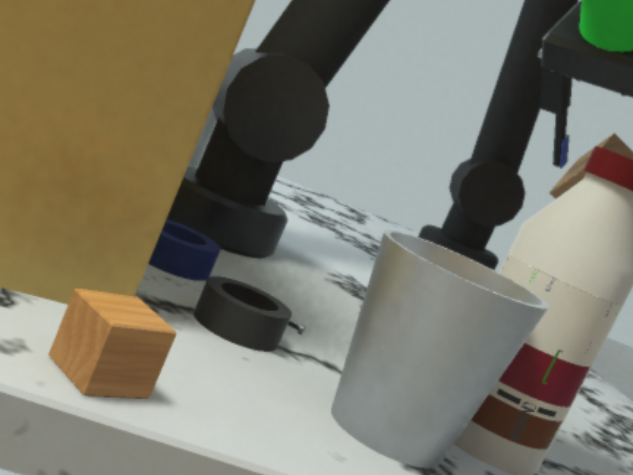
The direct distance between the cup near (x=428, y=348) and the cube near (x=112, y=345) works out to 5 in.
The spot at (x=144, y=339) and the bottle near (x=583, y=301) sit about 8 in from each other.
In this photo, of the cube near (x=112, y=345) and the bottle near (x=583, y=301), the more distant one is the bottle.
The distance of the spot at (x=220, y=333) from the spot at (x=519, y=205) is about 23 in.
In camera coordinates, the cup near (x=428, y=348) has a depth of 14 in.
